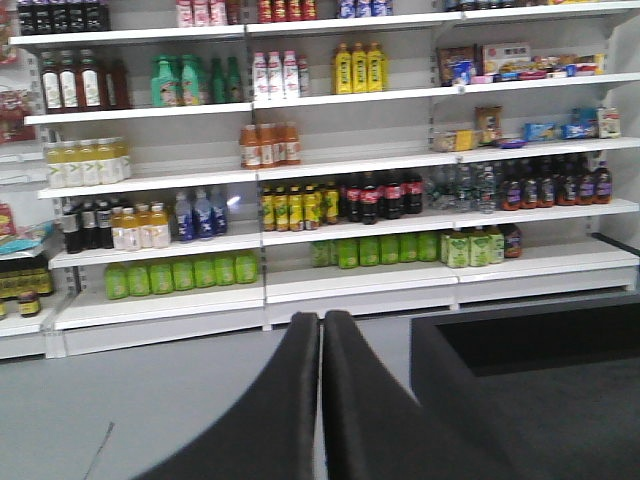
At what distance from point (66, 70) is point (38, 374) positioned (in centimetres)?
120.9

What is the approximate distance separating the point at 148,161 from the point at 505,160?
1.69 metres

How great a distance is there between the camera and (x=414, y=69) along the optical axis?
7.785 ft

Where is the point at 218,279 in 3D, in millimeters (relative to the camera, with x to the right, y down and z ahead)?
(-461, 259, 2320)

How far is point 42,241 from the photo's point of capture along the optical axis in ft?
6.93

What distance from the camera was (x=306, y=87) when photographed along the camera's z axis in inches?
86.29

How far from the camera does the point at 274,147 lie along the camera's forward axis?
2.21 meters

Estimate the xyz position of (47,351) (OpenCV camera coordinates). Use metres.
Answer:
(-1.131, 0.535, 2.101)

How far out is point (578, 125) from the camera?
2406 mm

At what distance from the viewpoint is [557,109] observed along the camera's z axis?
251.0 centimetres

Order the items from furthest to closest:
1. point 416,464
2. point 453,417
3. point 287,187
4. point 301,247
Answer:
point 301,247
point 287,187
point 453,417
point 416,464

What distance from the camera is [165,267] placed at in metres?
2.25

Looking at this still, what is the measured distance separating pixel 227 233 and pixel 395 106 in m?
1.01

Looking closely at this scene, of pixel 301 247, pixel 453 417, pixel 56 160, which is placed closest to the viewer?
pixel 453 417

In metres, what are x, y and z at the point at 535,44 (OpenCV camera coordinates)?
(1.045, -0.861, 2.382)

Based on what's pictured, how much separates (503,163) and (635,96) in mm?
771

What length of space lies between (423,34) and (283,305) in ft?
4.63

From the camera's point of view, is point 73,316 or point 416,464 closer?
point 416,464

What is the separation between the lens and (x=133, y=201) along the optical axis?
7.494 ft

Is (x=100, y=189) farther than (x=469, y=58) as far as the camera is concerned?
No

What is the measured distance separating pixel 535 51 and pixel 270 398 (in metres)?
2.69

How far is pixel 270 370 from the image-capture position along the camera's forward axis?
0.291 ft
